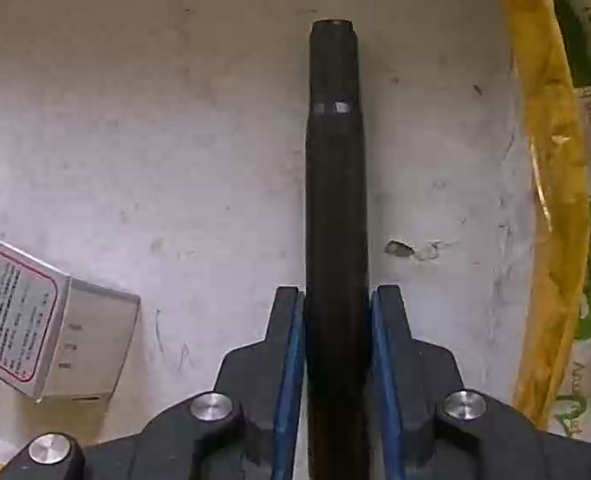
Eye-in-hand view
Operator: Figure out whether the surface at (229, 406) or the long black bar @ (335, 230) is nearer the camera.
Robot: the surface at (229, 406)
Operator: The surface at (309, 183) nearer to the lens than the surface at (133, 273)? Reply YES or NO.
Robot: YES
Operator: which is nearer, the surface at (432, 111) or the surface at (146, 236)
Robot: the surface at (432, 111)
